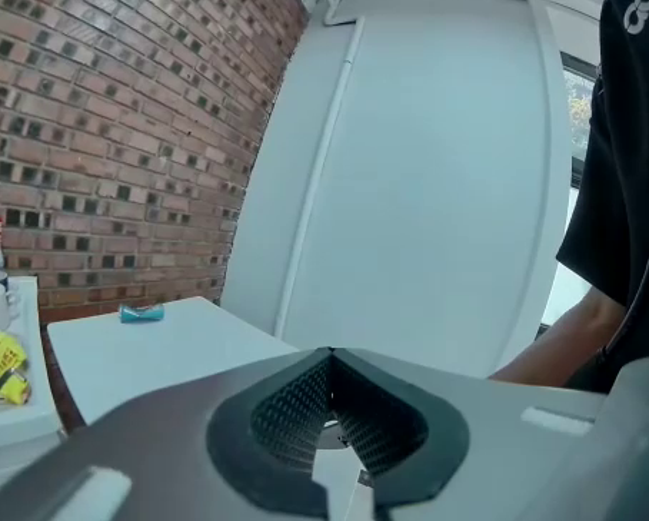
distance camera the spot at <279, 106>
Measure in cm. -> 98.1
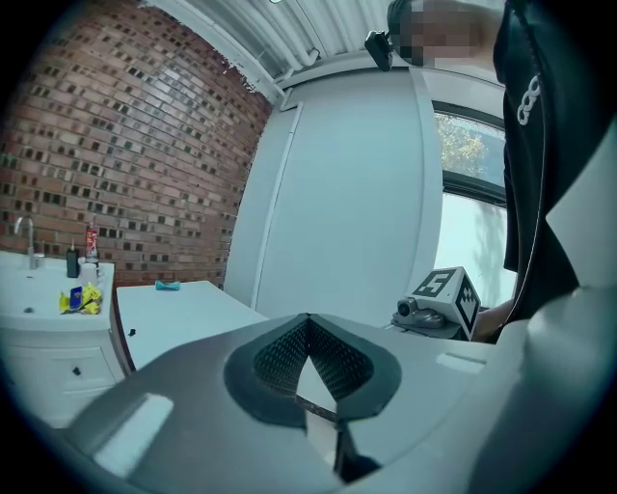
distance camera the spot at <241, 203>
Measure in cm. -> 116.8
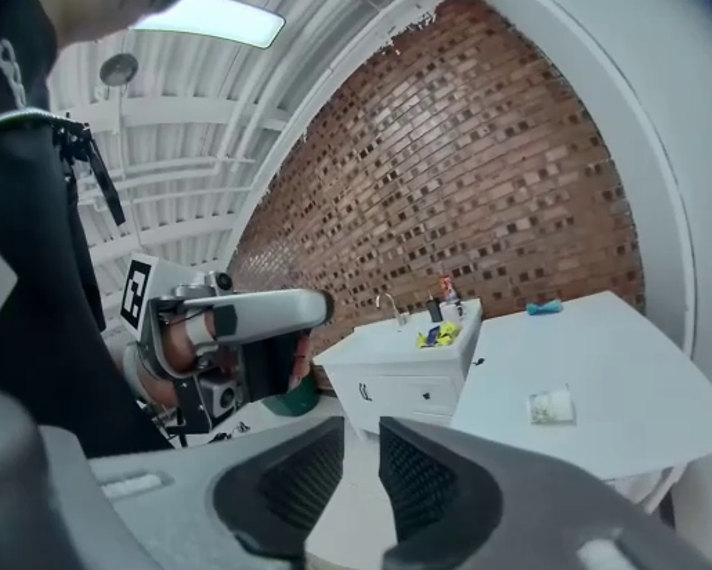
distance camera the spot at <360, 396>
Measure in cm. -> 118.5
